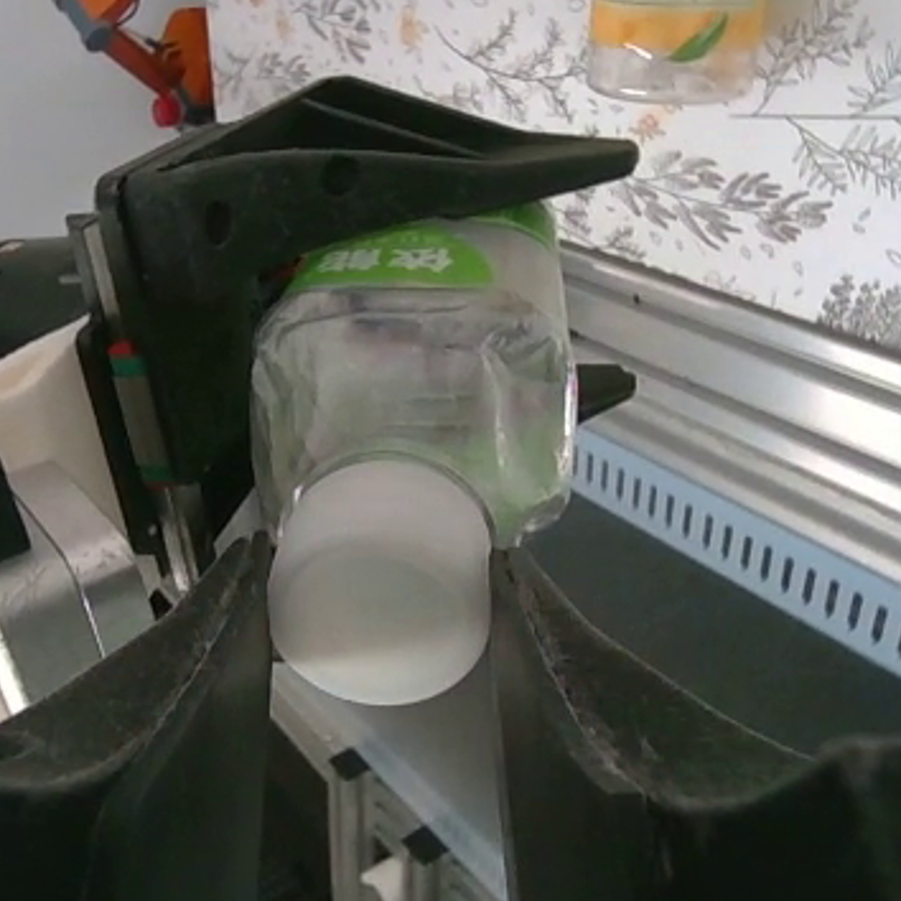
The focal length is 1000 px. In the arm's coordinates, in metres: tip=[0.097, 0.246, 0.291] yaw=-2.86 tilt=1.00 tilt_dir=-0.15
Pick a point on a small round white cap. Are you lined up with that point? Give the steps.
Small round white cap: at (375, 612)
Where the gripper would land if lowered straight down: (510, 508)
Gap right in the image: about 0.012 m (as if seen from straight overhead; perspective puts the point's pixel left of the landing spot)
Gap up in the image: about 0.003 m
Image right, in the arm's axes = (cos(yaw), sin(yaw)) = (cos(-2.86), sin(-2.86)) = (-0.961, -0.278)
Image up, in the arm's axes = (-sin(yaw), cos(yaw)) = (0.278, -0.961)
Move = gap right * image right + gap up * image up = 0.012 * (-0.961, -0.278) + 0.003 * (0.278, -0.961) = (-0.011, -0.006) m
Target = tip + move = (0.097, 0.246) + (-0.011, -0.006) = (0.086, 0.240) m
Distance to move = sqrt((-0.011)^2 + (-0.006)^2) = 0.013 m
Lined up (within 0.02 m)? 0.013 < 0.02, so yes
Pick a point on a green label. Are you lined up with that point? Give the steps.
Green label: at (398, 263)
Where the gripper would land if lowered straight down: (510, 508)
Gap right in the image: about -0.044 m
Gap up in the image: about 0.026 m
Image right, in the arm's axes = (cos(yaw), sin(yaw)) = (cos(-2.86), sin(-2.86)) = (-0.961, -0.278)
Image up, in the arm's axes = (-sin(yaw), cos(yaw)) = (0.278, -0.961)
Move = gap right * image right + gap up * image up = -0.044 * (-0.961, -0.278) + 0.026 * (0.278, -0.961) = (0.050, -0.013) m
Target = tip + move = (0.097, 0.246) + (0.050, -0.013) = (0.147, 0.233) m
Distance to move = sqrt(0.050^2 + (-0.013)^2) = 0.052 m
Lined up (within 0.02 m)? 0.052 >= 0.02, so no
